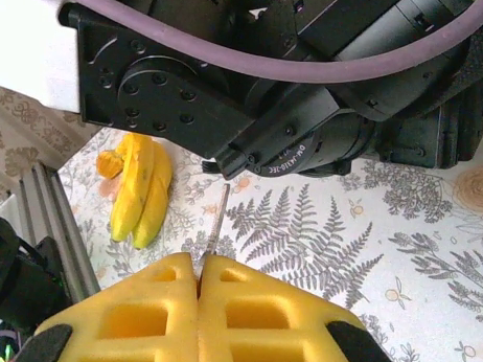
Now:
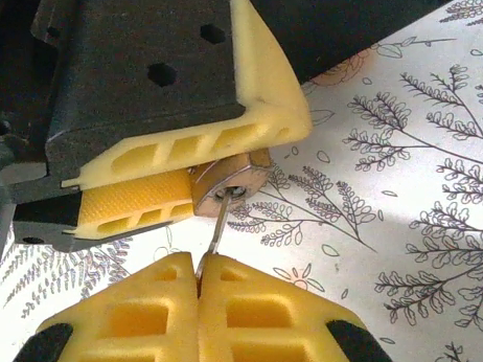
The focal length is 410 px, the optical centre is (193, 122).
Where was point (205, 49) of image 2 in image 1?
moved
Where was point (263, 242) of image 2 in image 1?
[478, 319]
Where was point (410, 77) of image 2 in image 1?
out of view
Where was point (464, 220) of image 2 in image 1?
out of view
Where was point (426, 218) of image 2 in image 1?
out of view
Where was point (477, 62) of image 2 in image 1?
out of view
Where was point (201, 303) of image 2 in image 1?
on the gripper
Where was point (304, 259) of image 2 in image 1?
out of view
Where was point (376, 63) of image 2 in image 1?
out of view
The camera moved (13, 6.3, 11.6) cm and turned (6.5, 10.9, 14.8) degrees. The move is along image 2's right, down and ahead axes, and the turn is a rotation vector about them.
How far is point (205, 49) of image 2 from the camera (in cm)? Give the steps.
Match in image 1: it moved, so can't triangulate
Depth by eye ≈ 8.5 cm
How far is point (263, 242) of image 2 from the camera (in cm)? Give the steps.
Match in image 1: (478, 319)
Lens distortion: small
With the camera's turn undone = (478, 319) rotated by (-6.5, -10.9, -14.8) degrees = (428, 286)
Shift in x = 428 - 263 = 165 px
Pixels from centre = 428 - 193 = 235 px
Depth = (focal length * move right - pixels from centre * move ahead) / shift = (410 * 13 - 235 * 11.6) / 165 = (5330 - 2726) / 165 = 2604 / 165 = 15.8 cm
